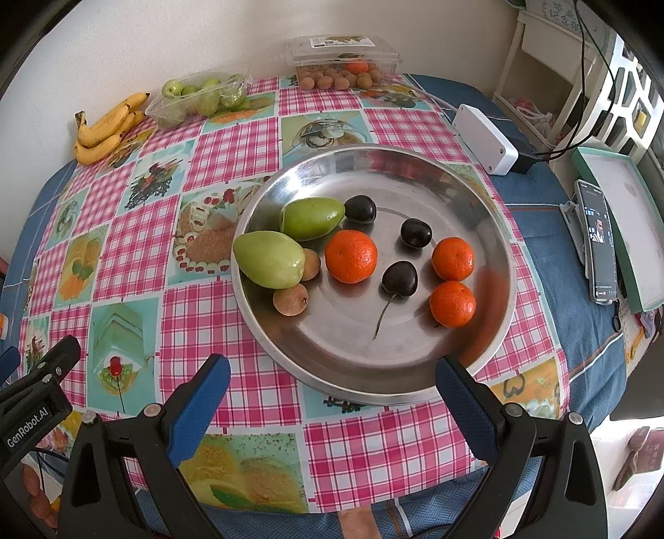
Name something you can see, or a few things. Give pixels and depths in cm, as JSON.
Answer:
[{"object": "cherry", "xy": [400, 279], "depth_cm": 18.5}, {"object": "round steel plate", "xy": [416, 173], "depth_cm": 23.1}]

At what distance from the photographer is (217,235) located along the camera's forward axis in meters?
0.228

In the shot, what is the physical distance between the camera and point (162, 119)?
28.4cm

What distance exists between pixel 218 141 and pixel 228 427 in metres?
0.340

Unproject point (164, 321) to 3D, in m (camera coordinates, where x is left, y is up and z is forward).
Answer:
(0.151, -0.034, 0.193)

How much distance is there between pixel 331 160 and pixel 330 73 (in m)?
0.261

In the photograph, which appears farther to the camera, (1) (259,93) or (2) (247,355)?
(1) (259,93)

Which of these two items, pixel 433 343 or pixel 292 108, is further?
pixel 292 108

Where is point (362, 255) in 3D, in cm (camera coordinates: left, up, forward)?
(-2.2, 2.1, 17.7)

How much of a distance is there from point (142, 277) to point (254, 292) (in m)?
0.144

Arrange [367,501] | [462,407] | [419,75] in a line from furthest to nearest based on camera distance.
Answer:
[419,75], [367,501], [462,407]

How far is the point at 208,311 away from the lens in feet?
0.646

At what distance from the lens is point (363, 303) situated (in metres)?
0.198

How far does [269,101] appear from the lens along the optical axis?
1.084 feet

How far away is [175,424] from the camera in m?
0.057

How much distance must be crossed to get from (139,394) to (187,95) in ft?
1.363

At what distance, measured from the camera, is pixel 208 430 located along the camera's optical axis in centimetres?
15.7

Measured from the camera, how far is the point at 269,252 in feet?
0.527
